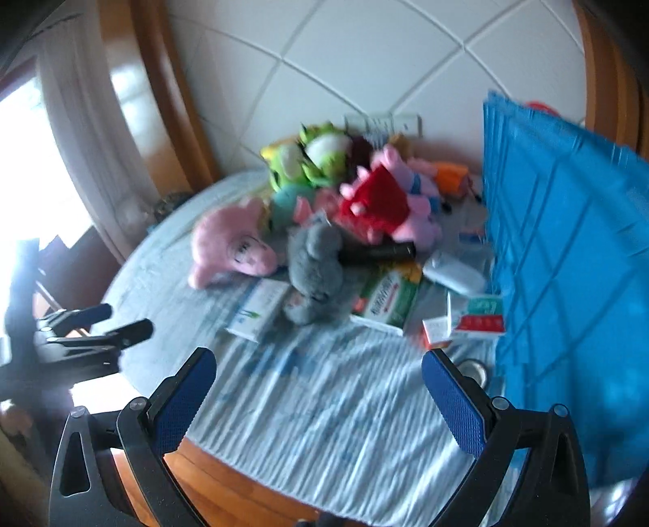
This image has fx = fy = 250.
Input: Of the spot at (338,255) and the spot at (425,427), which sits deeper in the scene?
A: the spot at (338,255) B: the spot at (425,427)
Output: A
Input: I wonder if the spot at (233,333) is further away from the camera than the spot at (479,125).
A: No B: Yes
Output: A
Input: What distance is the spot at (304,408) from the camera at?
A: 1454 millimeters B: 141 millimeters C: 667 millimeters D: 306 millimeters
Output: D
